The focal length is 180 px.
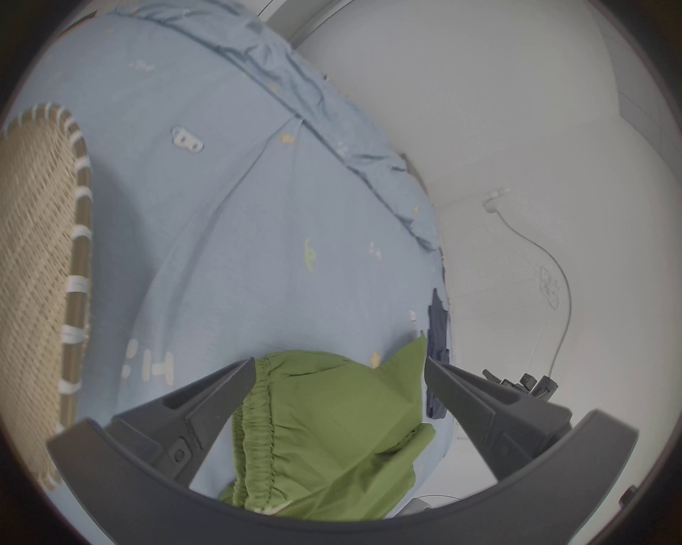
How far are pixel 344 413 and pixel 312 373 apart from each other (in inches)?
2.54

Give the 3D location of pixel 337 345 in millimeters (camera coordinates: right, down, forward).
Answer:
(-5, 107, 262)

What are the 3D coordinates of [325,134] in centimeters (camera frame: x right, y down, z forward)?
(-3.9, -34.5, 39.0)

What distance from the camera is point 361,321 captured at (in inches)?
12.55

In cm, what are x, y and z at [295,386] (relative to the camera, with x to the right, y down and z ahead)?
(-4.6, 11.5, 16.5)

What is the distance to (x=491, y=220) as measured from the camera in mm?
929

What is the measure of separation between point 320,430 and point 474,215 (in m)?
1.36

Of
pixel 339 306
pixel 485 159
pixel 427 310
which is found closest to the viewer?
pixel 339 306

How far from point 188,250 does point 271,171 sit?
0.18m

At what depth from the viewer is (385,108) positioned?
3.370 ft

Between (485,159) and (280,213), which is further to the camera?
(485,159)

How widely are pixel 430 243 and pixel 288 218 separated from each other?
693 millimetres

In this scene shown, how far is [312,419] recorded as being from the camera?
0.546 ft

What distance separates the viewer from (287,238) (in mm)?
245

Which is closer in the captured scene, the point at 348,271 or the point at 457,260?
the point at 348,271

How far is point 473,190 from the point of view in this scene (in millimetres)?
1128

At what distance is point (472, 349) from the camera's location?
0.76 m

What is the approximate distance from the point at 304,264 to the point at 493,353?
3.169ft

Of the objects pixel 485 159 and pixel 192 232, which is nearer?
pixel 192 232

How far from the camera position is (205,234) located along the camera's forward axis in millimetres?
162

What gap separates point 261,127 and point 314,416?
17.13 inches

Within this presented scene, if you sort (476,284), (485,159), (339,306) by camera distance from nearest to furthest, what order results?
(339,306) < (476,284) < (485,159)

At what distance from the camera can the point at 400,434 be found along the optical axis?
294 millimetres
